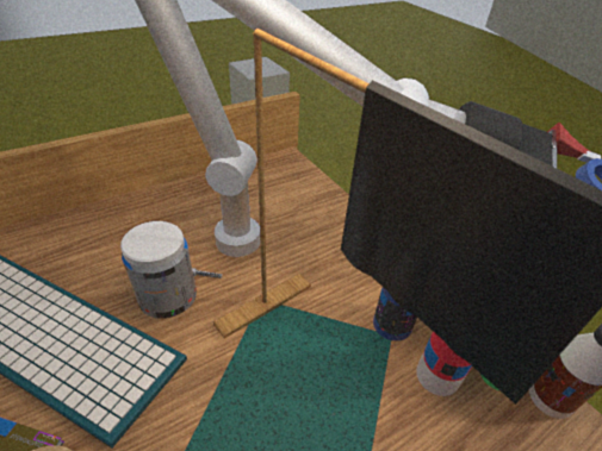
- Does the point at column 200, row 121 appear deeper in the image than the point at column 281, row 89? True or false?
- false
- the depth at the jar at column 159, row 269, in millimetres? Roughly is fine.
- 535 mm
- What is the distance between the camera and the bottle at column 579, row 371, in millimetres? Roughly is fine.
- 450 mm
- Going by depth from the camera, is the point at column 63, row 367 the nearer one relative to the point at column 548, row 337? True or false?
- false
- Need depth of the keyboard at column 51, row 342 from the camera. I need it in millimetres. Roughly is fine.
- 549 mm
